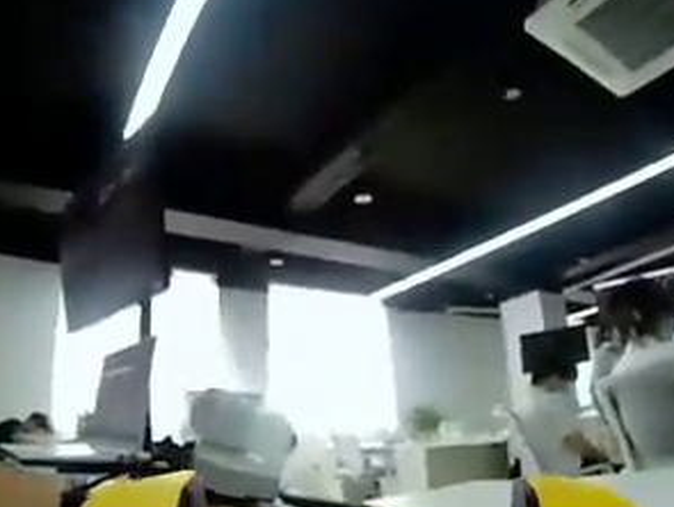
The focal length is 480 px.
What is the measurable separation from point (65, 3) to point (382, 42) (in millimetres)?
1760

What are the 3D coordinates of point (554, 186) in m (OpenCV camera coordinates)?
(1.898, -0.599, 3.929)

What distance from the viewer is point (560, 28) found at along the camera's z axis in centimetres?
191.0

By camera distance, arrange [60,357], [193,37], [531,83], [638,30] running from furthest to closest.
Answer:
1. [60,357]
2. [531,83]
3. [193,37]
4. [638,30]

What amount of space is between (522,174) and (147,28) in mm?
2997

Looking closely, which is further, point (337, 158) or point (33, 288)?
point (33, 288)

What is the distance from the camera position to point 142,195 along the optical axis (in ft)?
2.896

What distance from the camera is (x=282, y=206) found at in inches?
167.10

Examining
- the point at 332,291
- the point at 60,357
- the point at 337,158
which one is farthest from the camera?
the point at 332,291

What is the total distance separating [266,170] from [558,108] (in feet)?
7.271

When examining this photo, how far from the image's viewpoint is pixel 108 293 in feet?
3.211

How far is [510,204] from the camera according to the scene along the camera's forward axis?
4238 mm

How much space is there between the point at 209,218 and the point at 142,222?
346.5cm

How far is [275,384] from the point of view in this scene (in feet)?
17.188

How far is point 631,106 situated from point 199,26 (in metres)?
2.850

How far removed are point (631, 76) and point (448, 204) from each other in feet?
7.391

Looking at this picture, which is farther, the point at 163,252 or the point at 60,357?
the point at 60,357

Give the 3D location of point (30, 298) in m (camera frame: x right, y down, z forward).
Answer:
(-3.147, 0.444, 4.251)

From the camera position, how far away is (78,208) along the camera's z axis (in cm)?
115.1

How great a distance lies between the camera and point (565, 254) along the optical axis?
5.307 metres

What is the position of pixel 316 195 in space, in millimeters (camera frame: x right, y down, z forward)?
(-172, -491, 4060)

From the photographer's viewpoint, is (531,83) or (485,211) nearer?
(531,83)

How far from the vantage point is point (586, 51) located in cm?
203.2
